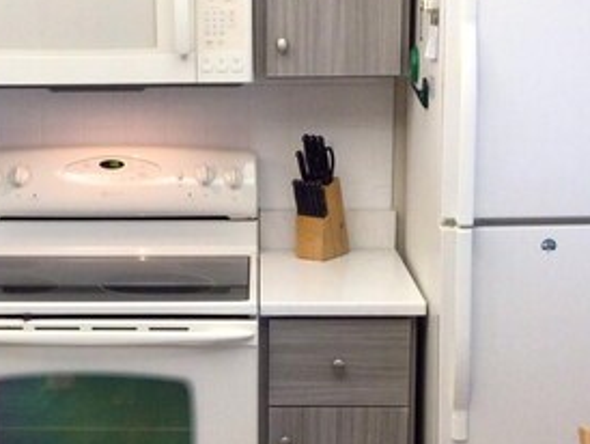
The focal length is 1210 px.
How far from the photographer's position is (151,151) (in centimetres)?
312

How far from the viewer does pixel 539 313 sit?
97.1 inches

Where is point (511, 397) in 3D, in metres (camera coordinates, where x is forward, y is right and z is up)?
(2.50, 0.44, -0.36)

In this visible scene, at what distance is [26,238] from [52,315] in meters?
0.56

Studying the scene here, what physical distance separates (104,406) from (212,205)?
66 centimetres

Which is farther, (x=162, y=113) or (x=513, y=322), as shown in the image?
(x=162, y=113)

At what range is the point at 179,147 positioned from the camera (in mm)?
3150

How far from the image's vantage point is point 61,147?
314cm

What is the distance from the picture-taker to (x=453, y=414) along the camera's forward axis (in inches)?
98.3

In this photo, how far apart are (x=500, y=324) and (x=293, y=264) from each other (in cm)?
70

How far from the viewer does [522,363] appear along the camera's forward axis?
248 centimetres

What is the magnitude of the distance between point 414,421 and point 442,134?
2.22ft

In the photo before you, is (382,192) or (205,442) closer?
(205,442)

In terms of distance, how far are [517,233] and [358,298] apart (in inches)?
15.9

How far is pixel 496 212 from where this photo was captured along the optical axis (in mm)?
2420

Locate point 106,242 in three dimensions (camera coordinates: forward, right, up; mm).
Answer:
(3077, -481, -52)

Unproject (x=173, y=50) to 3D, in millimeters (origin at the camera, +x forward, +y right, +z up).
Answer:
(2750, -275, 386)

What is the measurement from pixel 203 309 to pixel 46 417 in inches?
17.0

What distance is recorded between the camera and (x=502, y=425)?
8.25ft

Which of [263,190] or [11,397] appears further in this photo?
[263,190]

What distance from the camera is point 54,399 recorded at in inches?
103
